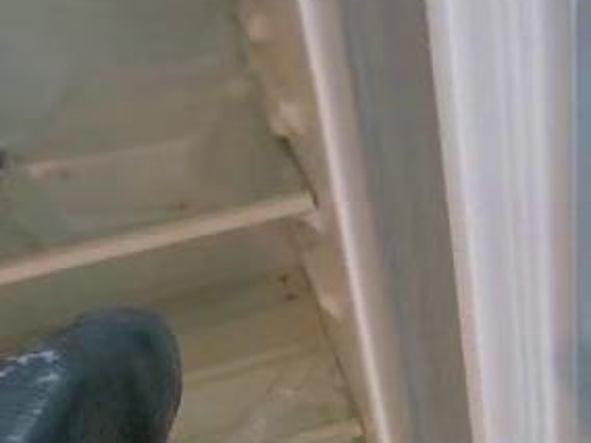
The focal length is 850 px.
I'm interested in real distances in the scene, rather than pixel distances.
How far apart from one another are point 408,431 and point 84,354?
362 mm

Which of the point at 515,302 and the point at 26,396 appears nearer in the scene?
the point at 26,396

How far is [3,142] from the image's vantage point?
0.698 m

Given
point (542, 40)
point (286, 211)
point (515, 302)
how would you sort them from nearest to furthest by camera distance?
point (542, 40), point (515, 302), point (286, 211)

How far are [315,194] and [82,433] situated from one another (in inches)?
14.74

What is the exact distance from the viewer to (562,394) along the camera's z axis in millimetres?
296

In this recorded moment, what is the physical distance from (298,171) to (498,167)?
0.833 ft

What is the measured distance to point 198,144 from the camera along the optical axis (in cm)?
50.6

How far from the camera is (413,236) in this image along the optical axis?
14.26 inches

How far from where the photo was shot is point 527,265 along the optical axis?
0.273m

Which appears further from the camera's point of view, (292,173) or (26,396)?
(292,173)

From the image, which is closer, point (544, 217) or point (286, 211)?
point (544, 217)

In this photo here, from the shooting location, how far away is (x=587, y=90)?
24.8cm

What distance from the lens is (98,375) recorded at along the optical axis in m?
0.079

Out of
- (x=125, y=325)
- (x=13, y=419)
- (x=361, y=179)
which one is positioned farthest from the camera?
(x=361, y=179)

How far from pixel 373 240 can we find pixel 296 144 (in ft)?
0.392

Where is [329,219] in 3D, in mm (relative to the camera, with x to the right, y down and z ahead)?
(16, -1, 397)

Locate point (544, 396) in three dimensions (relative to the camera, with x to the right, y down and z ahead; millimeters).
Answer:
(90, 63, 297)

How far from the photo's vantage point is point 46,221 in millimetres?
509

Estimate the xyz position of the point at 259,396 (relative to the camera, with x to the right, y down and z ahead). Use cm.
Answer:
(-2.7, 13.2, 63.9)

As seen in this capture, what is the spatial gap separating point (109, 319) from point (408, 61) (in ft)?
0.765

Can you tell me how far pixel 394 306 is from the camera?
0.389 metres
